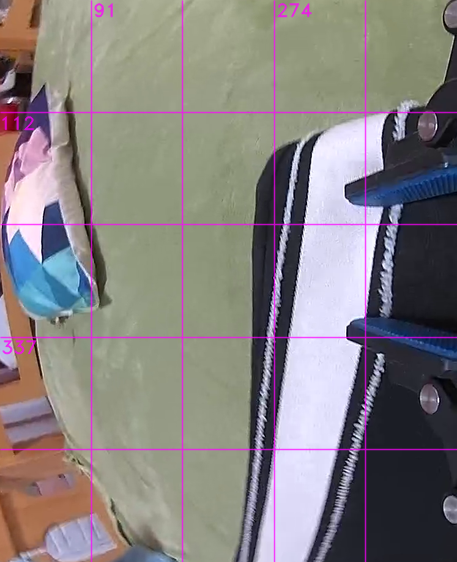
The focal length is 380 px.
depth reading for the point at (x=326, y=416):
139 millimetres
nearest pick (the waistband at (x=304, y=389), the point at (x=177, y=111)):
the waistband at (x=304, y=389)
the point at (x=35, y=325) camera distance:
915 millimetres
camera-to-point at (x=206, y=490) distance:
360 millimetres
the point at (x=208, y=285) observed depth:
287 millimetres
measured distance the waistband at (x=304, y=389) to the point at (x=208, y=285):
156 millimetres
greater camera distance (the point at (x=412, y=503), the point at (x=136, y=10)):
the point at (x=136, y=10)
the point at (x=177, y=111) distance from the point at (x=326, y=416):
255 millimetres
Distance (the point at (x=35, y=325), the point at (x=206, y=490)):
747 millimetres
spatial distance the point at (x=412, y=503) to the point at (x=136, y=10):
473 millimetres
